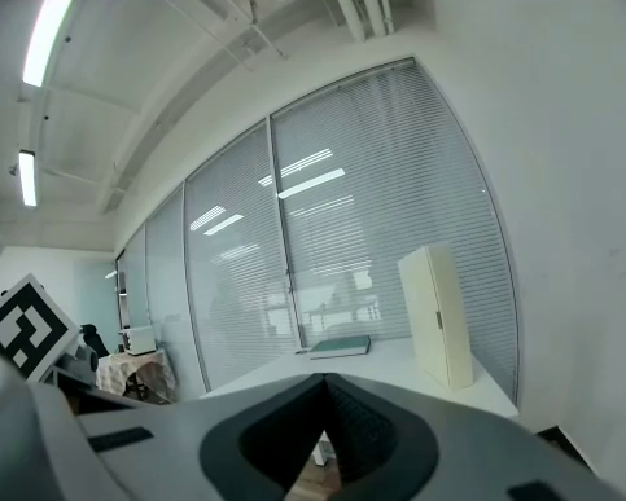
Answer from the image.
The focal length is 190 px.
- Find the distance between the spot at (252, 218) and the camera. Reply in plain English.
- The distance from the camera to the spot at (252, 218) is 1.30m.
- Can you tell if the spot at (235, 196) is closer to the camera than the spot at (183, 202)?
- yes
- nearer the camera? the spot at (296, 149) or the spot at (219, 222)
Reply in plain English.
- Out of the spot at (296, 149) and the spot at (219, 222), closest to the camera is the spot at (296, 149).
